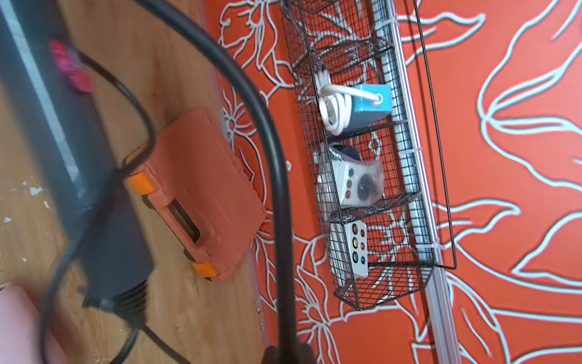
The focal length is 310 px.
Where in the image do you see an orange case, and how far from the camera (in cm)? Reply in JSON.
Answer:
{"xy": [200, 193], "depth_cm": 55.5}

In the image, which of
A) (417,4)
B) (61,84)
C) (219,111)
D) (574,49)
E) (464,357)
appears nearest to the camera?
(61,84)

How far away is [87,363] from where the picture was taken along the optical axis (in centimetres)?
42.0

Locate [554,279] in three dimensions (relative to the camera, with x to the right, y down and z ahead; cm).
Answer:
(39.5, 13.8, 46.7)

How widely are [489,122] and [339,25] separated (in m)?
0.30

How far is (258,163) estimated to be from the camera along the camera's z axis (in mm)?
708

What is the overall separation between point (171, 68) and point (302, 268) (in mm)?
473

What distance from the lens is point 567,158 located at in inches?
17.27

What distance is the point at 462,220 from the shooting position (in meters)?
0.52

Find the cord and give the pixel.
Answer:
(280, 165)

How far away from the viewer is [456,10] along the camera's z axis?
0.48 metres

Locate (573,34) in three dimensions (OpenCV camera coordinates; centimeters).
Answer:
(37.8, -18.4, 41.8)

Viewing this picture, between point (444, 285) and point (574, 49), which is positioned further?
point (444, 285)

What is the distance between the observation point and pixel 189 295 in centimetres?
56.7

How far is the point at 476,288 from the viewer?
0.52 meters

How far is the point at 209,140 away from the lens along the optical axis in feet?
1.94

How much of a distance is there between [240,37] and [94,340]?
59.2 cm

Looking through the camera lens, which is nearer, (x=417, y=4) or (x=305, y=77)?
(x=417, y=4)

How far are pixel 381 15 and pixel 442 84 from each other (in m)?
0.15
